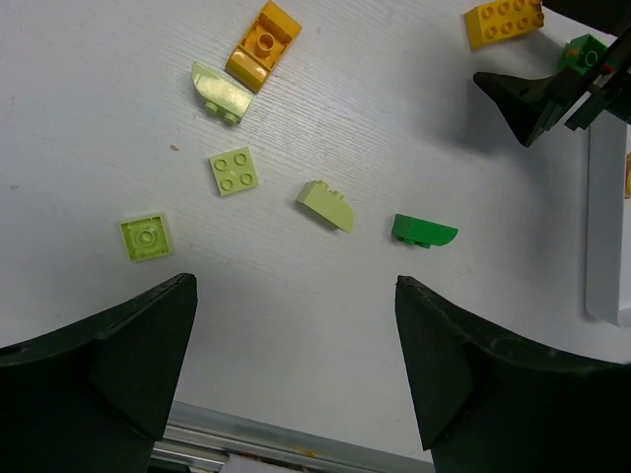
**Distance, the spot at column 69, row 108 to the brighter yellow-green square seen at column 145, row 237? Use cm. Leave out the unit.**
11.1

**Range to the spot at column 241, row 369? Use cm. Leave out the unit.**
35.1

**Work out how far the spot at column 352, row 107 is from the camera's viewpoint. Use cm. Leave out the unit.**
33.5

**Distance from camera to the spot at column 60, row 50: does it exceed 50 cm?**
No.

**distance from camera to the orange brick seen at column 264, row 45? Use cm. Leave out the unit.**
30.1

